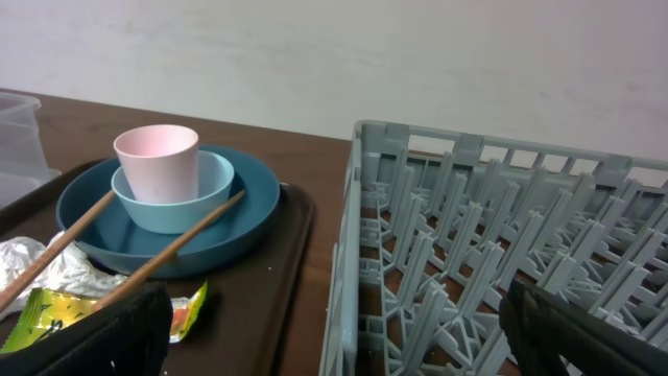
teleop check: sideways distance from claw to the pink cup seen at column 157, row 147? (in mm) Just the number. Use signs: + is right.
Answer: -181
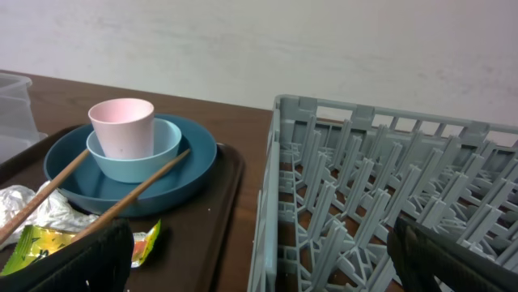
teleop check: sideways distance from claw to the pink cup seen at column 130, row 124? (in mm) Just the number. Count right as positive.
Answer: -148
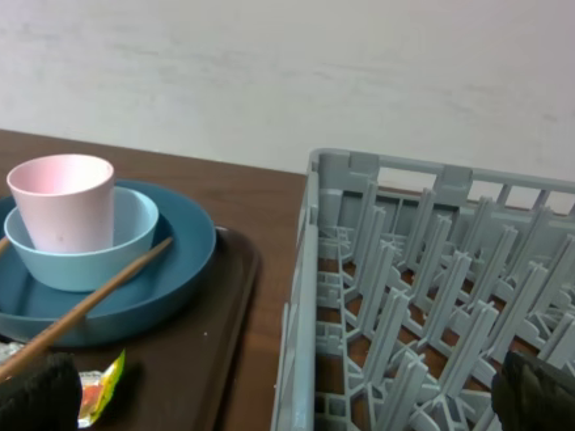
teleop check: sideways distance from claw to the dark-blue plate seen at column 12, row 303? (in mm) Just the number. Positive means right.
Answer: -207
